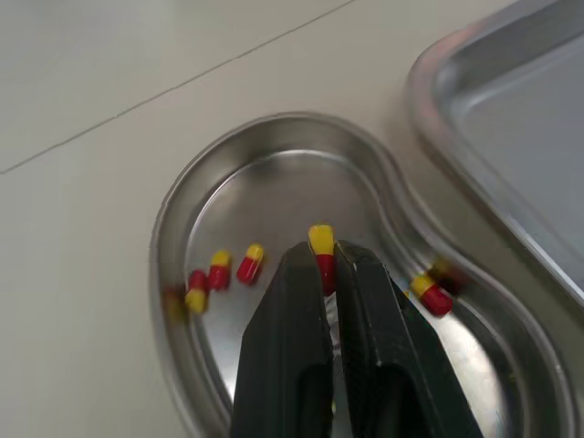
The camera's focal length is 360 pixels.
So how much further back is the spot at pixel (186, 172) than the spot at pixel (461, 315), then? Measure in meters. Number only.
0.032

Range to the red-yellow capsule at (321, 245)? Measure in meters. Number only.
0.100

Calculate the distance from the spot at pixel (205, 324) to the spot at pixel (319, 244). Measure in meters. Number only.
0.079

Ranking the spot at pixel (205, 324) and the spot at pixel (145, 109) by distance from the camera, which comes out farther?
spot at pixel (145, 109)

i need the depth for the spot at pixel (319, 244)
Measure in meters. Number only.
0.101

